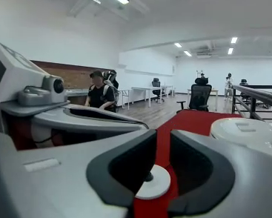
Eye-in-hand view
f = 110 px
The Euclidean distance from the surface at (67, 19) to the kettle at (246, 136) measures 352 cm.
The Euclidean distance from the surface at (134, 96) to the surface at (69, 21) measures 337 cm.
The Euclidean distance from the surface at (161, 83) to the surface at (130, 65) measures 204 cm.
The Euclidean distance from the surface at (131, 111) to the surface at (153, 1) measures 324 cm.
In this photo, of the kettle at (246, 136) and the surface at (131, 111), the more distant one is the surface at (131, 111).
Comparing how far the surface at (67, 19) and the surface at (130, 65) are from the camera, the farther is the surface at (130, 65).
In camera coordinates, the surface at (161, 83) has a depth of 530 cm.
